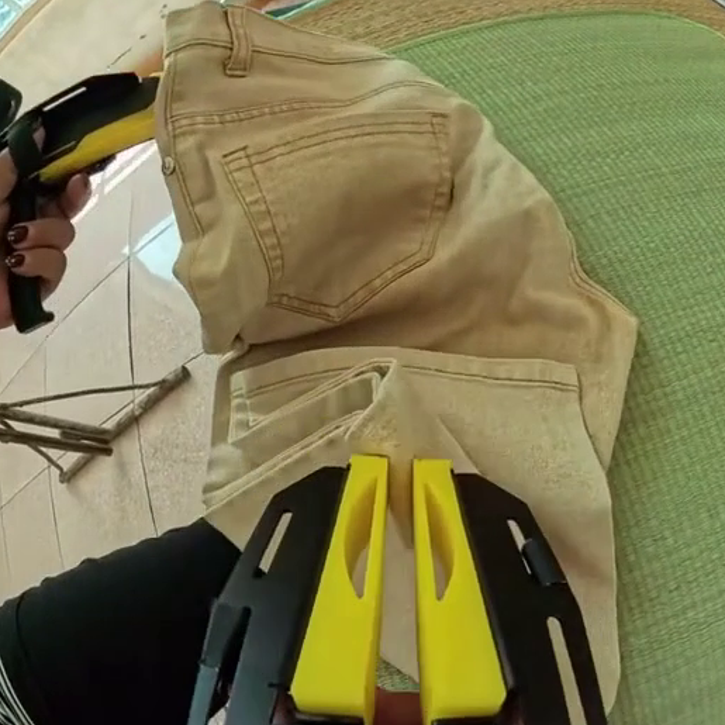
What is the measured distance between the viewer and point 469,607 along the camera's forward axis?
0.063 metres

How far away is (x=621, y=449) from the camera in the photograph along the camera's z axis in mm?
177

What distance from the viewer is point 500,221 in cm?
19.8

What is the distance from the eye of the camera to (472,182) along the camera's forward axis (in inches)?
8.40

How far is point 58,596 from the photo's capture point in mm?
219

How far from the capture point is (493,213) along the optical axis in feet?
0.654
